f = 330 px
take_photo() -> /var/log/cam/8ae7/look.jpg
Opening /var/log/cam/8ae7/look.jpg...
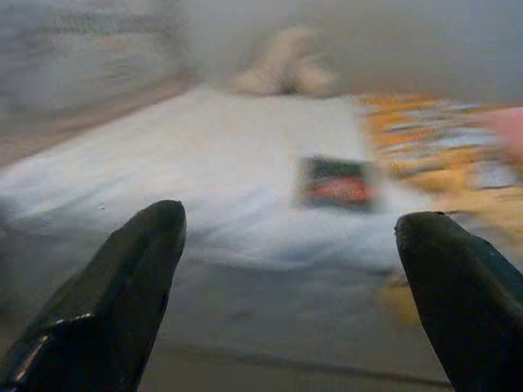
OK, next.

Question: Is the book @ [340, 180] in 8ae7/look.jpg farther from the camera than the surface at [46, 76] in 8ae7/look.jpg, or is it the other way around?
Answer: the surface at [46, 76] in 8ae7/look.jpg

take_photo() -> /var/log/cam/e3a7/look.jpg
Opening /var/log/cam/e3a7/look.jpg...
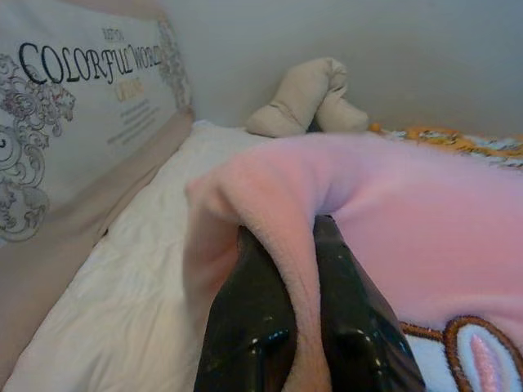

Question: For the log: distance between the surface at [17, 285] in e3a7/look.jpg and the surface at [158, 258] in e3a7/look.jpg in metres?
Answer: ~0.186 m

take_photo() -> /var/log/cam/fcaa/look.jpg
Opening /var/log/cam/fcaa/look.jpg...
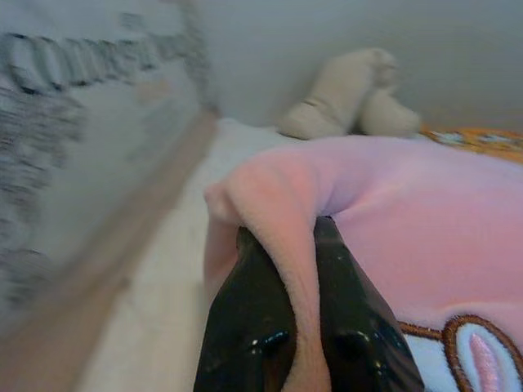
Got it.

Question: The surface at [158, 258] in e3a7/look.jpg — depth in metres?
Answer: ~0.545 m

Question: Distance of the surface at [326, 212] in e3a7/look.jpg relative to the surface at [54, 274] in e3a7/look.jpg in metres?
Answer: ~0.506 m

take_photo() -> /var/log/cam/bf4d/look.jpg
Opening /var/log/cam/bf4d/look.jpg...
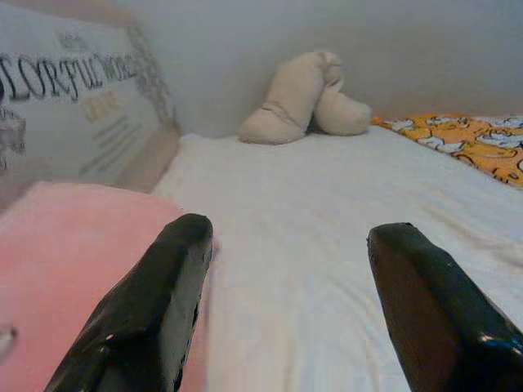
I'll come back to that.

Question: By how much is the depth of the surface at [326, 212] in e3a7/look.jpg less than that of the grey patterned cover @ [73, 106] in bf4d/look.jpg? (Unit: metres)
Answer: 0.504 m

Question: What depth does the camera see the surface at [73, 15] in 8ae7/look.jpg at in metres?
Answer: ~0.914 m

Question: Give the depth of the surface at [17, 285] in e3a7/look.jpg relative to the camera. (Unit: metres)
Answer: ~0.428 m

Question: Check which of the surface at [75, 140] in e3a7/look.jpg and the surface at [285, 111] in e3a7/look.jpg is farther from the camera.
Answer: the surface at [285, 111] in e3a7/look.jpg

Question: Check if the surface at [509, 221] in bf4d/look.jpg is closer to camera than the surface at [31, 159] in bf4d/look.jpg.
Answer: no

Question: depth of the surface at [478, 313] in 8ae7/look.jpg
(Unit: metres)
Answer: ~0.065 m

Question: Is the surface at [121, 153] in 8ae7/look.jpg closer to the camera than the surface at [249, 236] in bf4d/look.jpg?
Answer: no

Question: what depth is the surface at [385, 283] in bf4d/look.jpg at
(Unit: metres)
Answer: ~0.095 m

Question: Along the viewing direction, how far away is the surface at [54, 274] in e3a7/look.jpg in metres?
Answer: ~0.478 m

